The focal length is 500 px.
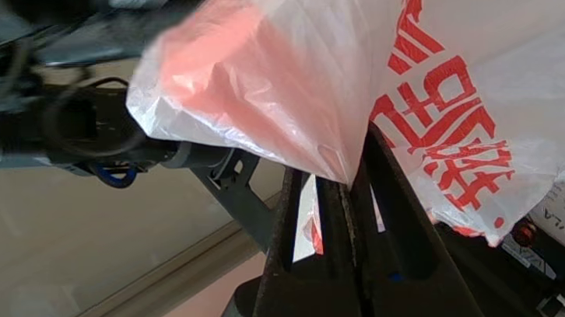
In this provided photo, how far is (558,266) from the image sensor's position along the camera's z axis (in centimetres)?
53.8

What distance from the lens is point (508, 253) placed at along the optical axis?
1.953 ft

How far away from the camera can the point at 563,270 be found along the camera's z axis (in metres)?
0.54

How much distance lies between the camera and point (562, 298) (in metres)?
0.56

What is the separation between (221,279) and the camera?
105.1 cm
